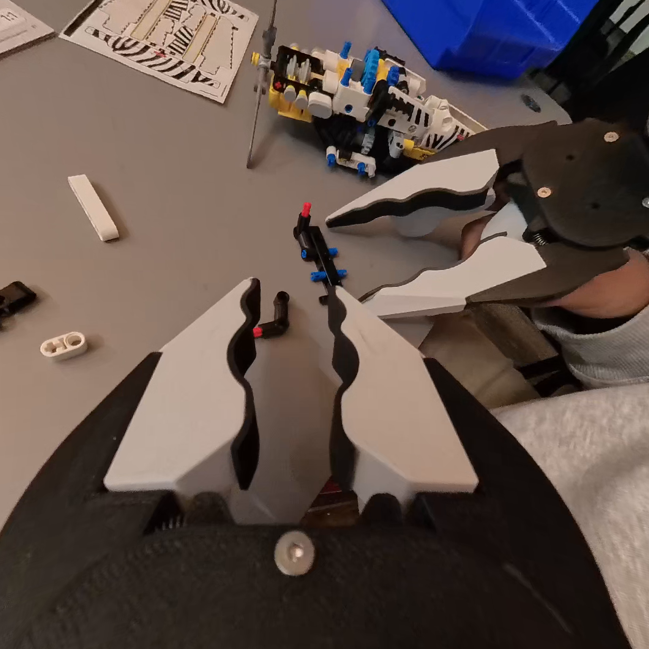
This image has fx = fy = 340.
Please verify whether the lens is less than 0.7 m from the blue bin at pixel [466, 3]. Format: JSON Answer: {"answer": true}
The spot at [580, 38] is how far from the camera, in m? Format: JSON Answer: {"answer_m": 1.502}
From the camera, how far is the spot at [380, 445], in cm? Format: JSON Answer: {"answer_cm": 7.2}
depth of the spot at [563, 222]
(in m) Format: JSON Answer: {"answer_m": 0.176}
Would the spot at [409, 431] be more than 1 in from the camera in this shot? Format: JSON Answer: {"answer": true}
